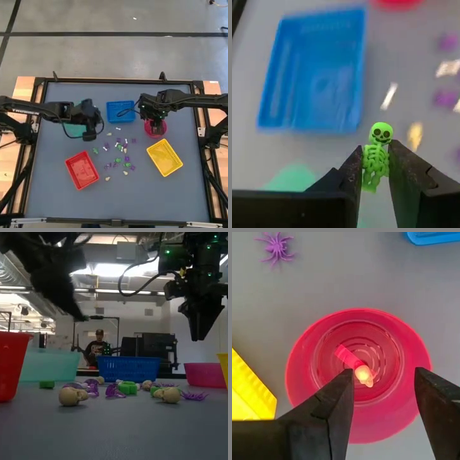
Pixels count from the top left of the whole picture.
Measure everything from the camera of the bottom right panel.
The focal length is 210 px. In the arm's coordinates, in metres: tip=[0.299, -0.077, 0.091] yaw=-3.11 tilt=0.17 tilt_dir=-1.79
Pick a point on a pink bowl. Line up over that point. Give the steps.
Pink bowl: pixel (304, 367)
Spot straight below the gripper: (370, 345)
Error right in the image ≈ -0.061 m
Error up in the image ≈ -0.017 m
Image right, in the arm's axes = (cos(yaw), sin(yaw)) = (cos(-3.11), sin(-3.11)) = (-1.000, -0.032)
Image up, in the arm's axes = (-sin(yaw), cos(yaw)) = (0.032, -1.000)
Move = error right × image right + error up × image up = -0.061 × (-1.000, -0.032) + (-0.017) × (0.032, -1.000) = (0.060, 0.019) m
Goal = tip + move = (0.299, -0.077) + (0.060, 0.019) = (0.359, -0.058) m
Length of the move = √(0.060² + 0.019²) = 0.063 m
Lined up already (within 0.02 m)? 0.063 ≥ 0.02, so no
